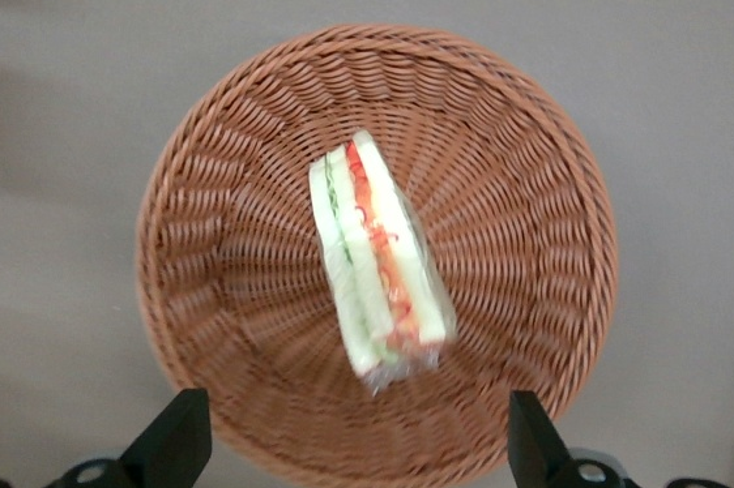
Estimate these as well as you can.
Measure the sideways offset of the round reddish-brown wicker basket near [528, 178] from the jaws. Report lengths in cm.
right by 9.8
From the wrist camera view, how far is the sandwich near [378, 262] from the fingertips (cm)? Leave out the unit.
10.1
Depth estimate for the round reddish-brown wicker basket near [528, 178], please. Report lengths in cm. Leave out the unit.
33.7
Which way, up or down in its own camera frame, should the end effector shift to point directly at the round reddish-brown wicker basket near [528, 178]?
up
